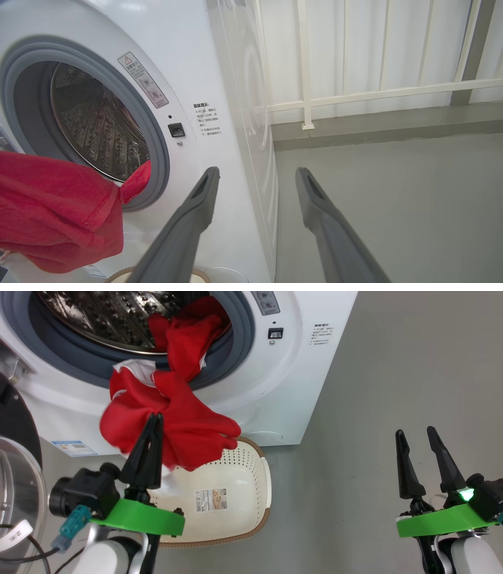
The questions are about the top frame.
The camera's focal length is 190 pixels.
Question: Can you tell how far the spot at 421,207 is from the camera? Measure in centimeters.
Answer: 63.8 centimeters

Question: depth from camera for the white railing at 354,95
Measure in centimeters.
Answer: 112.7 centimeters

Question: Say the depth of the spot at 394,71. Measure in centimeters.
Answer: 107.9 centimeters

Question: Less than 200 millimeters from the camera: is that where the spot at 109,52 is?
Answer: no

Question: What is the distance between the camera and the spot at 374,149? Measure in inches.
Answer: 39.7 inches

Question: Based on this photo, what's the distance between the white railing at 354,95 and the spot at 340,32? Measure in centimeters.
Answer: 35.0 centimeters

